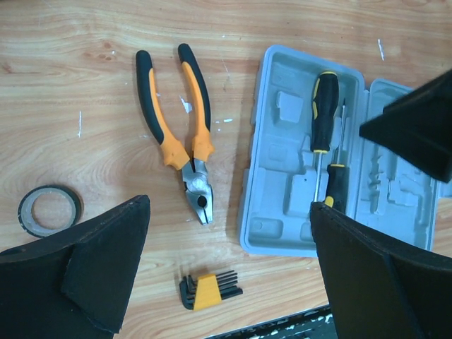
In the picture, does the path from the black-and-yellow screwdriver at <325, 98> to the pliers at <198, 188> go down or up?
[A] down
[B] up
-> [A] down
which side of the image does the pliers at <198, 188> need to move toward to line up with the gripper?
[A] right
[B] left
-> [A] right
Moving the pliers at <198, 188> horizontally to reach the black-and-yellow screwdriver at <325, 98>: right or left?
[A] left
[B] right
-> [B] right
